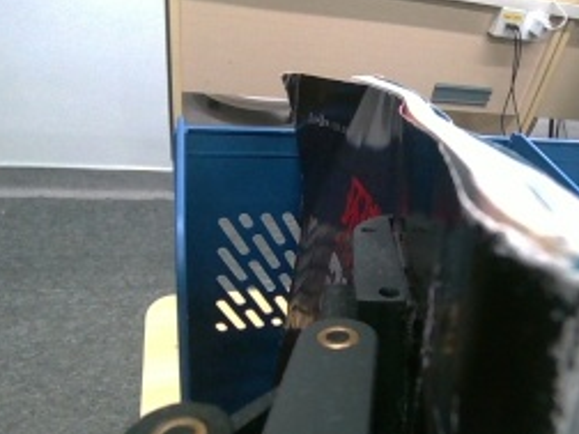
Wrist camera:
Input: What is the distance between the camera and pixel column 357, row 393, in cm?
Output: 6 cm
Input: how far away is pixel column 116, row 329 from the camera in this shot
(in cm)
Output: 120 cm
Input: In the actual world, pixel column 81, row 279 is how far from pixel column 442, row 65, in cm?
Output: 121 cm
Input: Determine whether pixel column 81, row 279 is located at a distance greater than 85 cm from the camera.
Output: yes
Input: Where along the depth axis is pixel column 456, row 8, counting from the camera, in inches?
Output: 56 in
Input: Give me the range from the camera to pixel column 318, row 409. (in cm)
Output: 6 cm
